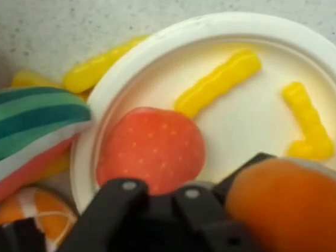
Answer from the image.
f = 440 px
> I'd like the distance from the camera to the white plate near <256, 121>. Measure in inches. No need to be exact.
approximately 10 inches
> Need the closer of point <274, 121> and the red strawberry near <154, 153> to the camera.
the red strawberry near <154, 153>
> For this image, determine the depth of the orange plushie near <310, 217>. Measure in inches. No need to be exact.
approximately 4 inches
